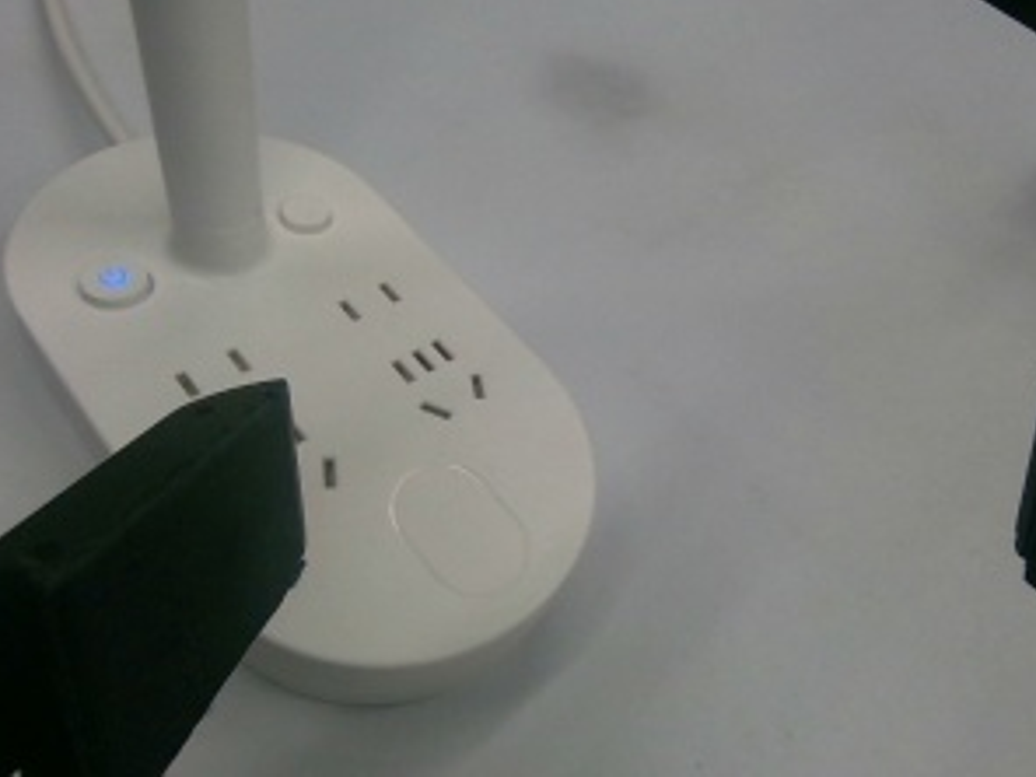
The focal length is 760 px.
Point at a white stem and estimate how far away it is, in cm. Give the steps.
Location: (204, 110)
Edge pixels: (152, 107), (253, 98)
Size in the image = sqrt((253 - 152)^2 + (107 - 98)^2) = 101 px
Real size ≈ 2.1 cm
Distance from the camera = focal length * real size / size in the image = 760 * 2.1 / 101 = 15.8 cm
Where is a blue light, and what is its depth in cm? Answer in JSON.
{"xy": [113, 285], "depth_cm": 18.6}
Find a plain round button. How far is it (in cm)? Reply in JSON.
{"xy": [309, 211], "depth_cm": 21.8}
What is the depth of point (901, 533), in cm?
24.8
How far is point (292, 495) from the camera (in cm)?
8.6
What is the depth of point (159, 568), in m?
0.064
